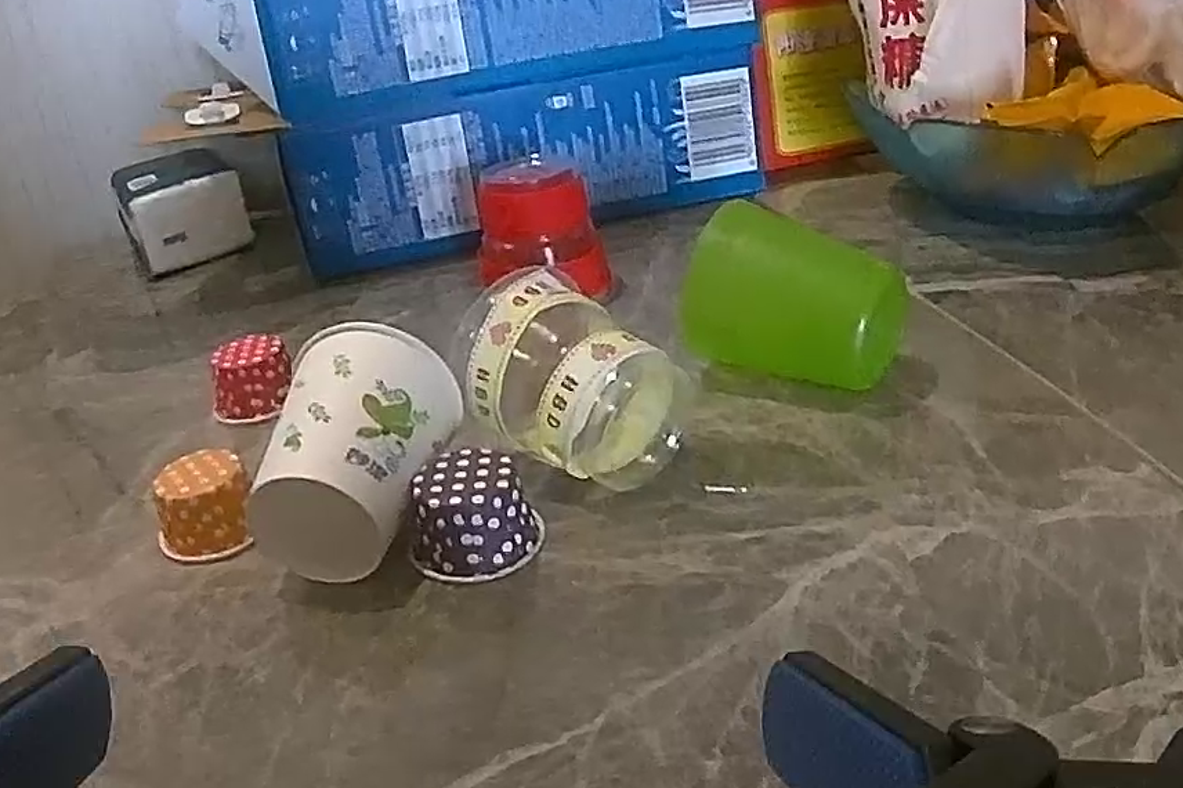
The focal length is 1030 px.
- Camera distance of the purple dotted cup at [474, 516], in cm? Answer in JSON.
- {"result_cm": 35.7}
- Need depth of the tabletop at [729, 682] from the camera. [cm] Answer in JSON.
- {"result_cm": 29.4}
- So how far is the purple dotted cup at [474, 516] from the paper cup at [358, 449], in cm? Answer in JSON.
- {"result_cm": 4.7}
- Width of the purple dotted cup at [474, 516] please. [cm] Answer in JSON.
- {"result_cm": 4.6}
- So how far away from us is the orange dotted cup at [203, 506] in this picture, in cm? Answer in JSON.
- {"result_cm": 40.0}
